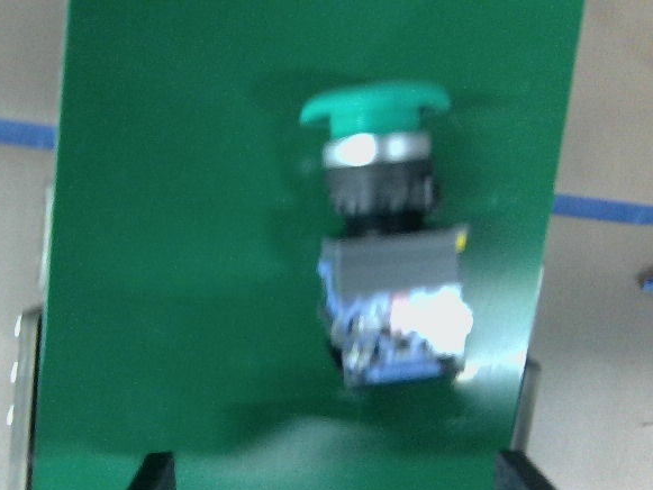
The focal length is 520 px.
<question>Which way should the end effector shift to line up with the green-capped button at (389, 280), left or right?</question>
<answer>Right</answer>
